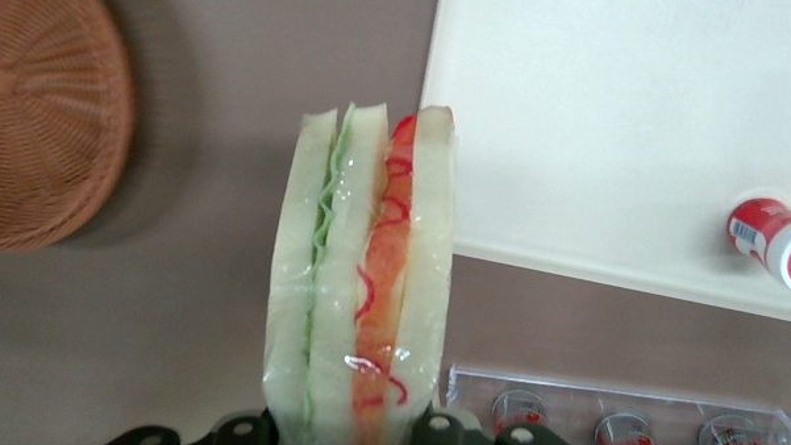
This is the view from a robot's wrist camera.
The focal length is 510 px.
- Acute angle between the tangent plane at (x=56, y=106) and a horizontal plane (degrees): 1
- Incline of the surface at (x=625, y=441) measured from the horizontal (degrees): 76
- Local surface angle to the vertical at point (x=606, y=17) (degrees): 89
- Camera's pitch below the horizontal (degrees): 70
